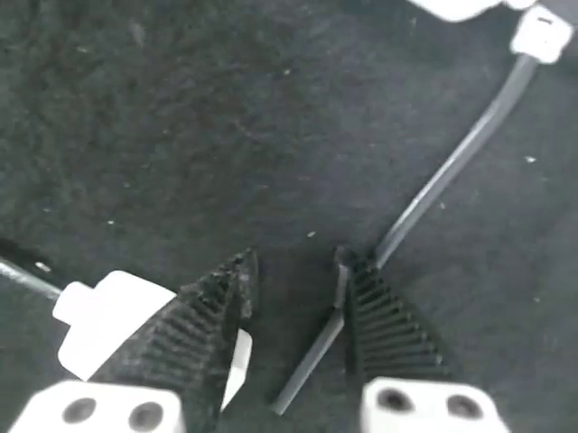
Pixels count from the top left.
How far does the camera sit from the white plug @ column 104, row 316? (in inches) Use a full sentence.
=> The camera sees the white plug @ column 104, row 316 at a depth of 5 in.
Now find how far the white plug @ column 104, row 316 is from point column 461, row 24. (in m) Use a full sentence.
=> Going straight from point column 461, row 24 to the white plug @ column 104, row 316 covers 0.13 m.
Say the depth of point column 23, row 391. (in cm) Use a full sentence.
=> From where the picture was taken, point column 23, row 391 is about 15 cm away.
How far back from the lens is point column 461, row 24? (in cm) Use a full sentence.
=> Point column 461, row 24 appears at a camera distance of 10 cm.
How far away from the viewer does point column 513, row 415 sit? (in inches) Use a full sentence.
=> Point column 513, row 415 has a depth from the camera of 5 in.
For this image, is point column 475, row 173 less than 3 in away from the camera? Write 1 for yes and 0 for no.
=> 0
